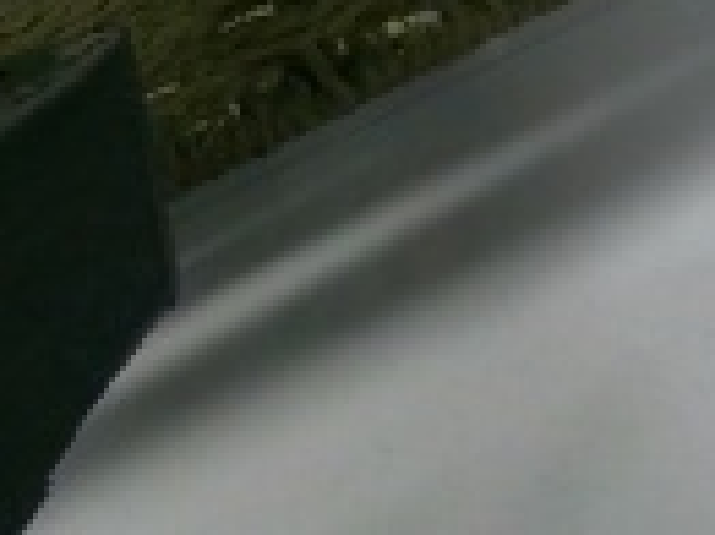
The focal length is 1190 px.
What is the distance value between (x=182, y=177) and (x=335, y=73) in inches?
0.98

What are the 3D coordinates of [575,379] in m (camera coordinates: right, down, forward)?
(0.028, 0.014, 0.152)

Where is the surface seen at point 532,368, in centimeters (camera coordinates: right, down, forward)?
(2.3, 1.3, 15.3)

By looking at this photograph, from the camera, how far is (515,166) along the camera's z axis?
0.164 m

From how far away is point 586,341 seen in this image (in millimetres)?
153

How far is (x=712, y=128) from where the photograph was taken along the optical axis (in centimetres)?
16.1

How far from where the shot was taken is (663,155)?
0.161m

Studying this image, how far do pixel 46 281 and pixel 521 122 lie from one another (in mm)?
95

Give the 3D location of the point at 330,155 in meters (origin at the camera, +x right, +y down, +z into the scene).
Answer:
(-0.003, -0.016, 0.170)

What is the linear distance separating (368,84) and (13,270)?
9.5 cm

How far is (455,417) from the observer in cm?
15.3

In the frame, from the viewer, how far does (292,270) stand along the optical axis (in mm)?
165

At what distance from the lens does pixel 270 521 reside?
153mm

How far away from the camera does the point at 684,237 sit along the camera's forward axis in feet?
0.511

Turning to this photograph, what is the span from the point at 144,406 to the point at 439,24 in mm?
63

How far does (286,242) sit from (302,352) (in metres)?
0.016

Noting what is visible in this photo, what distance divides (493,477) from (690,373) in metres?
0.028

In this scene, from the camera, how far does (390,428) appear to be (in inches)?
6.07
